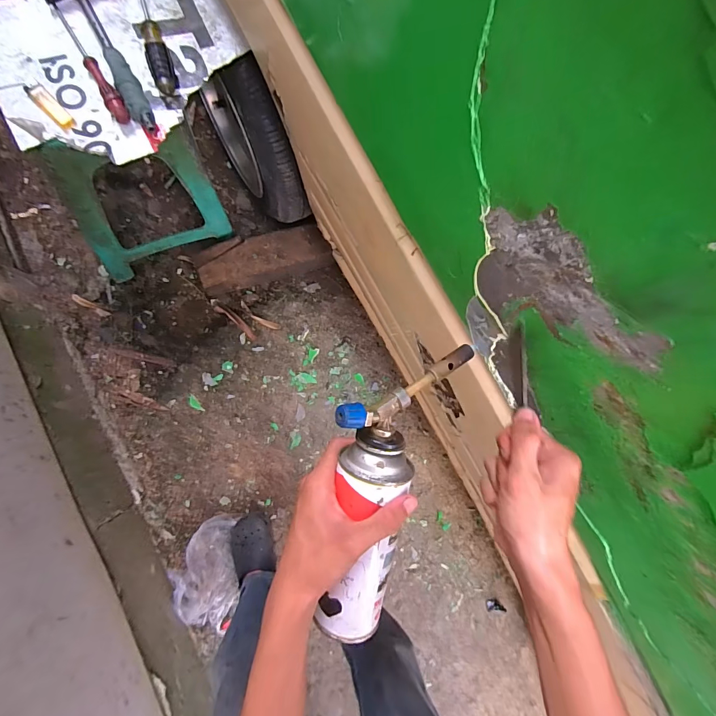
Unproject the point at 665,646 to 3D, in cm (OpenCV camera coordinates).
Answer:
(32.0, 30.1, 41.4)

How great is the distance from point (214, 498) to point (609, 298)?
0.976 m

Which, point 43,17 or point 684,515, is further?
point 43,17

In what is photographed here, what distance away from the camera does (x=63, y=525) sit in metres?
0.631

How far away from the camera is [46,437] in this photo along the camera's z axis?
687 mm

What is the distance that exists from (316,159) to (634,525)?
57.3 centimetres

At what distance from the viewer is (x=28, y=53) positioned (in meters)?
0.535

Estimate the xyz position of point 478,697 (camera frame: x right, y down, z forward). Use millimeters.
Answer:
(321, 910, 1047)

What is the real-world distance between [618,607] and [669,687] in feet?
0.330

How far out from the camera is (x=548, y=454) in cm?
31.6

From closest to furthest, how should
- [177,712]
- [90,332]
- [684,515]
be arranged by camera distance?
[684,515] → [177,712] → [90,332]

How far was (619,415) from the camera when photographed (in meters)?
0.304

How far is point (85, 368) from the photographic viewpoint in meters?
0.925

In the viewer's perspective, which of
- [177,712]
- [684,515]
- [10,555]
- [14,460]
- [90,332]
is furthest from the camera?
[90,332]

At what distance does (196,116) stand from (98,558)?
43.81 inches

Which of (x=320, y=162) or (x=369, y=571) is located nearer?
(x=369, y=571)

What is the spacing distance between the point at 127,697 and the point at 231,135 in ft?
3.892

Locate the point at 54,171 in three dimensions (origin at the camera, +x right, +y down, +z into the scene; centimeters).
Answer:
(-48.5, -29.8, 58.6)

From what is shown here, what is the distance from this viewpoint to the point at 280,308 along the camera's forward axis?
105.0 centimetres

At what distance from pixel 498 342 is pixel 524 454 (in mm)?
140

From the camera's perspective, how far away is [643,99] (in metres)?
0.187

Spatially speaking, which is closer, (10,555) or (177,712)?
(10,555)

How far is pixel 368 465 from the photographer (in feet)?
1.027
